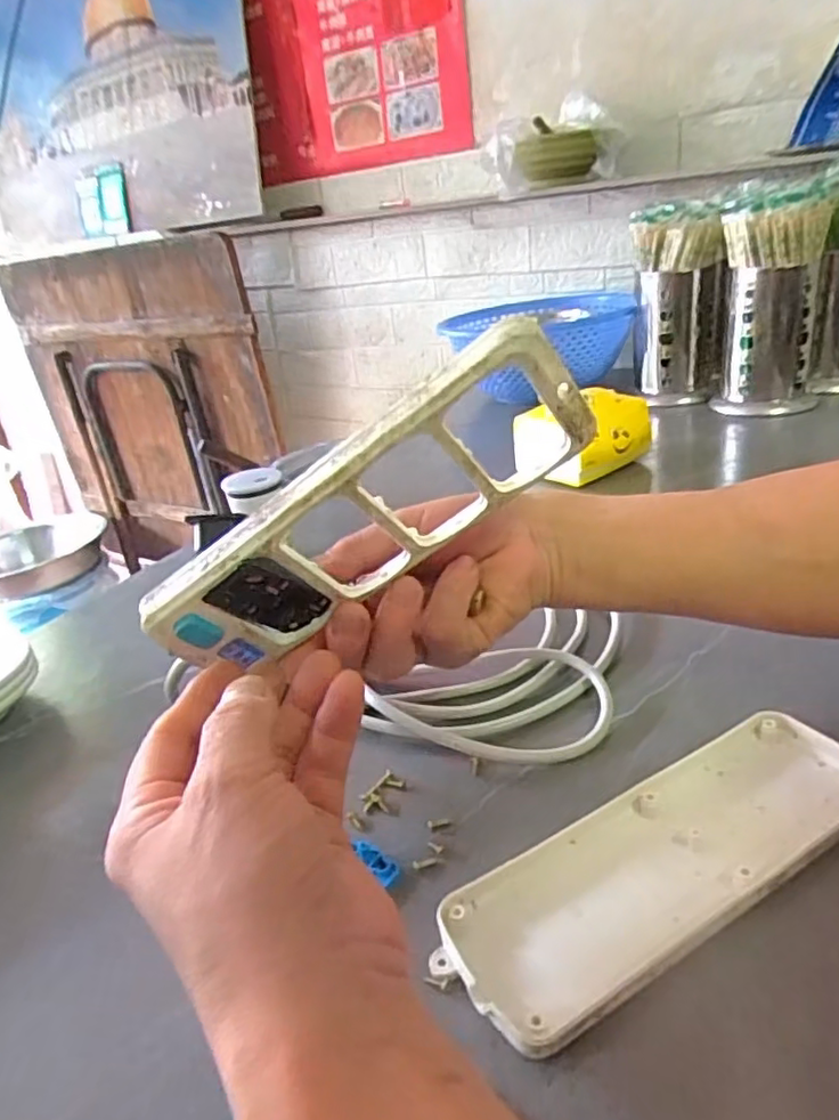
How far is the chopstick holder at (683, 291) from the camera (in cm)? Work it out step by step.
Endpoints: (676, 203), (681, 405)
True size: about 26.4 cm
Apparent size = sqrt((681 - 676)^2 + (405 - 203)^2) = 202 px
Focal length: about 700 px
Distance from the camera = focal length * true size / apparent size = 700 * 26.4 / 202 = 91.5 cm
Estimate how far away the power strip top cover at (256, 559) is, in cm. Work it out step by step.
Endpoints: (182, 660), (565, 365)
True size: about 20.0 cm
Apparent size = sqrt((565 - 182)^2 + (660 - 365)^2) = 483 px
Distance from the camera = focal length * true size / apparent size = 700 * 20.0 / 483 = 29.0 cm
